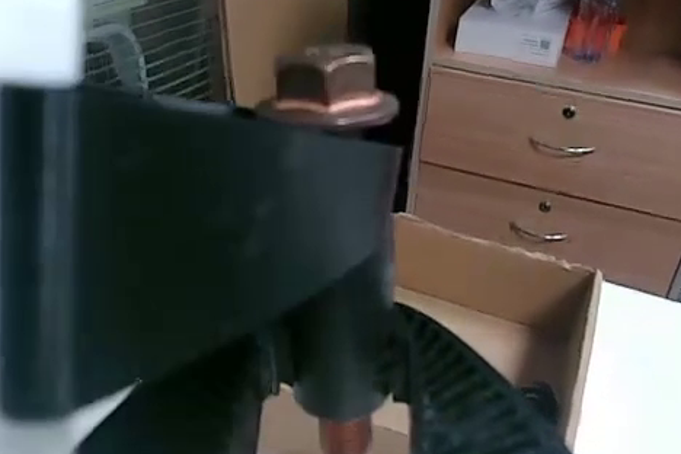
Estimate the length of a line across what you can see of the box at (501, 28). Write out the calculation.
True size ≈ 18.8 cm
Endpoints: (459, 22), (564, 38)
Size in the image = √((564 - 459)² + (38 - 22)²) = 106 px
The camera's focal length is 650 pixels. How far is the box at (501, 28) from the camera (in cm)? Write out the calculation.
Depth = focal length × true size / size in the image = 650 × 18.8 / 106 = 115.3 cm
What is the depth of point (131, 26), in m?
1.134
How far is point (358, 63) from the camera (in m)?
0.099
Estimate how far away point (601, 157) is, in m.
1.136
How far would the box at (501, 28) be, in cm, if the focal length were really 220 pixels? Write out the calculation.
Depth = focal length × true size / size in the image = 220 × 18.8 / 106 = 39.0 cm
